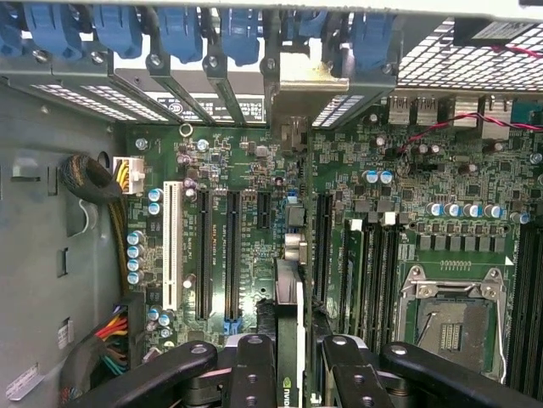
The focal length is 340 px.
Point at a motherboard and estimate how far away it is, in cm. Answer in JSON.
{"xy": [413, 229], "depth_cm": 23.1}
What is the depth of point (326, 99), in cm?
13.2
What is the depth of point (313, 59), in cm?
11.7
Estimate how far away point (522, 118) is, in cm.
22.0
